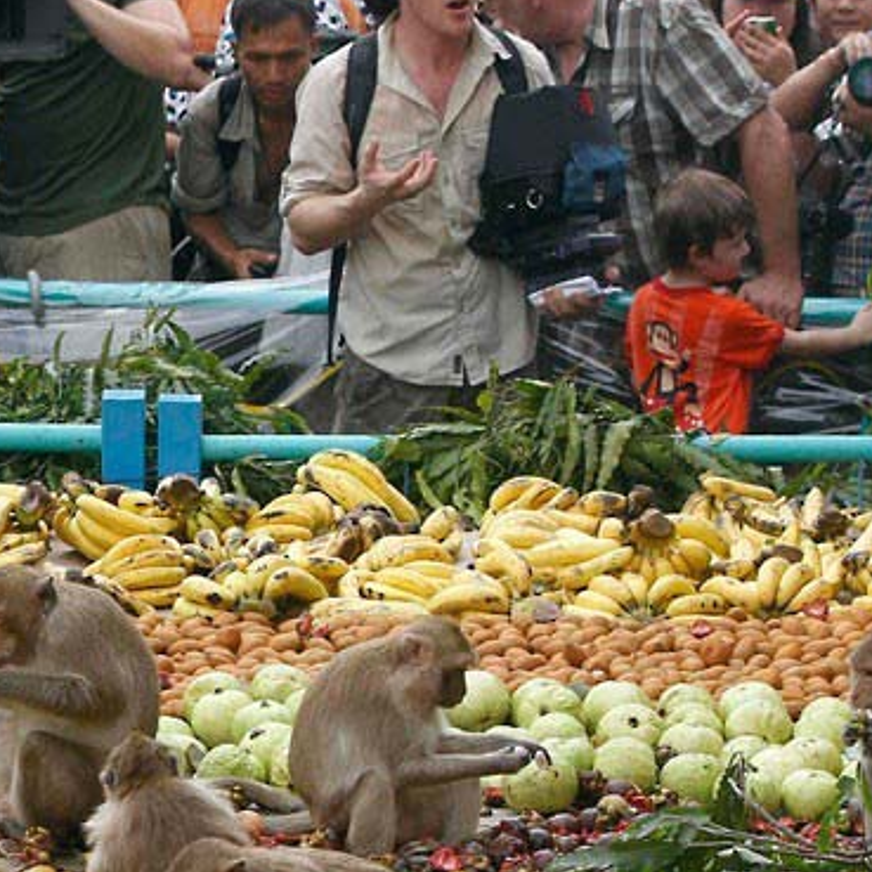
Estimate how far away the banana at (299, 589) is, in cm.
1040.6
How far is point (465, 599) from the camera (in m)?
10.250
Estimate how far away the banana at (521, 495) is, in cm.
1122.7
